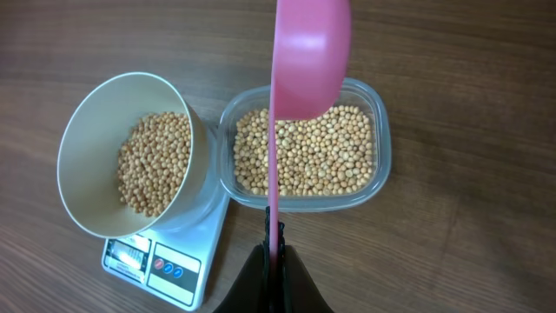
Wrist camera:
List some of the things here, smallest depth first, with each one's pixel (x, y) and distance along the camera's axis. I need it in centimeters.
- clear plastic container: [355, 93]; 26.8 cm
- white bowl: [92, 138]; 32.8 cm
- white digital kitchen scale: [172, 261]; 32.8 cm

